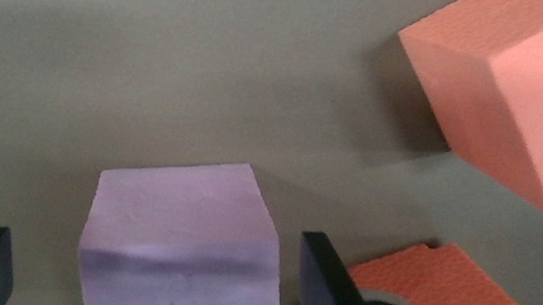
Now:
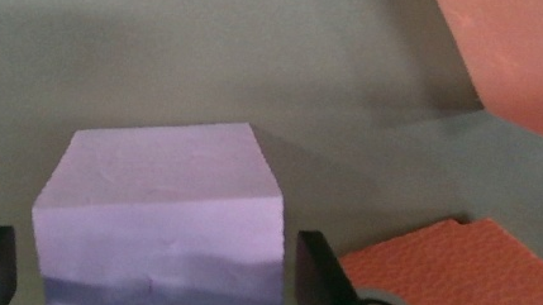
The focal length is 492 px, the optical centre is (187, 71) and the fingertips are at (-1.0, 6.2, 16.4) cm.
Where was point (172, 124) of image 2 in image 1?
[183, 163]
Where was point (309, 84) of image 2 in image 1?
[301, 129]
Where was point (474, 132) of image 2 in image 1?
[442, 170]
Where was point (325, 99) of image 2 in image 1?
[315, 141]
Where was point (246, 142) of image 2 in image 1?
[247, 184]
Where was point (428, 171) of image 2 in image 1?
[403, 203]
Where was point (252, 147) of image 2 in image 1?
[253, 189]
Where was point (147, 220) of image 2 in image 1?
[170, 257]
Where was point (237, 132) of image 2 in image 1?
[239, 173]
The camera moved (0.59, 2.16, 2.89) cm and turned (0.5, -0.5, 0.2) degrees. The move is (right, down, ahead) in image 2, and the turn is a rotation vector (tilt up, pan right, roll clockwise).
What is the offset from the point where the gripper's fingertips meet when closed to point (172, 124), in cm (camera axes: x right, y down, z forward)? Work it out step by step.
In image 1: (183, 163)
Lens distortion: small
Without the rotation = (183, 163) rotated by (-0.5, 0.5, -0.2) degrees = (188, 167)
Shift in y = 167 - 124 = 43 px
Pixels from centre = 167 - 71 = 96 px
Depth = (focal length × move down - pixels from centre × move ahead) / shift = (492 × 2.16 - 96 × 2.89) / 43 = (1062.72 - 277.44) / 43 = 785.28 / 43 = 18.3 cm
Right of the camera = (x - centre x) × depth / focal length = (172 - 187) × 18.3 / 492 = -0.6 cm
Down from the camera = (y - centre y) × depth / focal length = (124 - 71) × 18.3 / 492 = 2.0 cm
From the fingertips = (right, down, depth) - fingertips = (-0.6, 2.0, 18.3) - (-1.0, 6.2, 16.4) = (0.4, -4.2, 1.9) cm
Between the fingers? no
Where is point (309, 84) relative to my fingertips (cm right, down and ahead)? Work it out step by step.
In image 1: (301, 129)
Lens distortion: small
Without the rotation = (301, 129) rotated by (-0.5, 0.5, -0.2) degrees = (306, 133)
Shift in y = 133 - 84 = 49 px
Pixels from centre = 133 - 71 = 62 px
Depth = (focal length × move down - pixels from centre × move ahead) / shift = (492 × 2.16 - 62 × 2.89) / 49 = (1062.72 - 179.18) / 49 = 883.54 / 49 = 18.0 cm
Right of the camera = (x - centre x) × depth / focal length = (309 - 187) × 18.0 / 492 = 4.5 cm
Down from the camera = (y - centre y) × depth / focal length = (84 - 71) × 18.0 / 492 = 0.5 cm
From the fingertips = (right, down, depth) - fingertips = (4.5, 0.5, 18.0) - (-1.0, 6.2, 16.4) = (5.5, -5.7, 1.6) cm
Between the fingers? no
